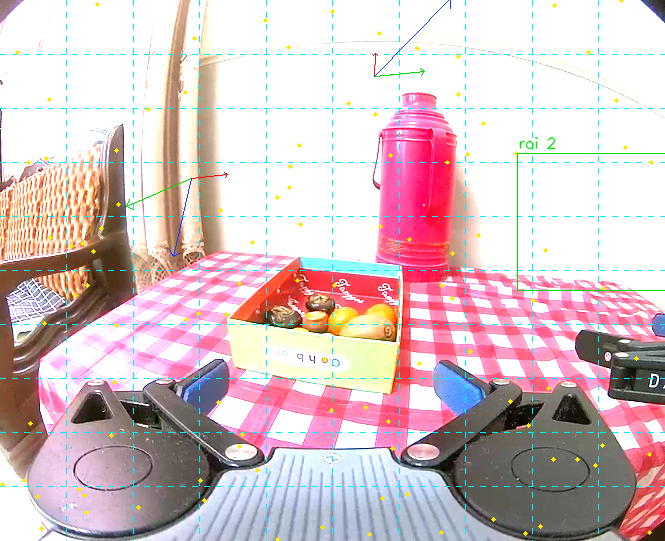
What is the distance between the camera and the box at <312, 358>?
288 mm
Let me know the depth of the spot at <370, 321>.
325 mm
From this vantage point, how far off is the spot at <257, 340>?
295 mm
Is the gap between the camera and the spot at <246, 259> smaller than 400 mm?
No
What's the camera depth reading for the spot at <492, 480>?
47 mm
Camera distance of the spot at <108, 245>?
675 mm
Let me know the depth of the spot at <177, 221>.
734 mm
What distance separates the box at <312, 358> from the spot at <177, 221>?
638 mm
